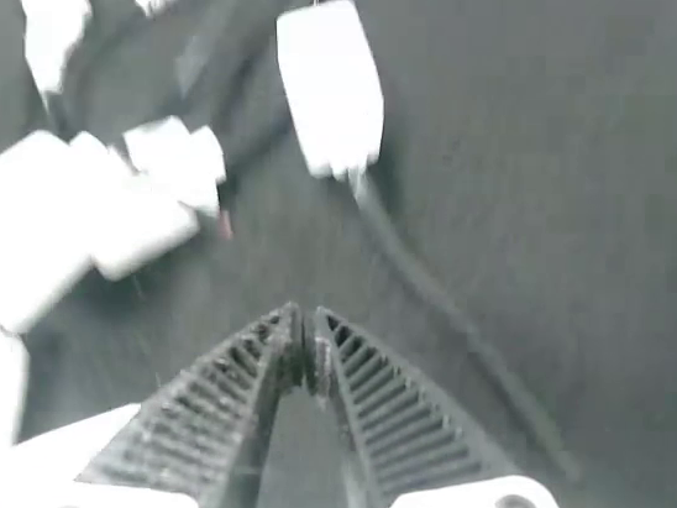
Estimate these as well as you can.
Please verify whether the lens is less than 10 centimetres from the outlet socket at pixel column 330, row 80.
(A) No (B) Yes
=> A
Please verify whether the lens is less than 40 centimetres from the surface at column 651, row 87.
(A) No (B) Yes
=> B
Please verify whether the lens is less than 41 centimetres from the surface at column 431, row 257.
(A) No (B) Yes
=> B
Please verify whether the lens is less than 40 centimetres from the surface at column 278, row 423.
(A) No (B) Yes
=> B
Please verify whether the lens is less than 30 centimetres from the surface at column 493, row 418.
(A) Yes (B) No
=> A
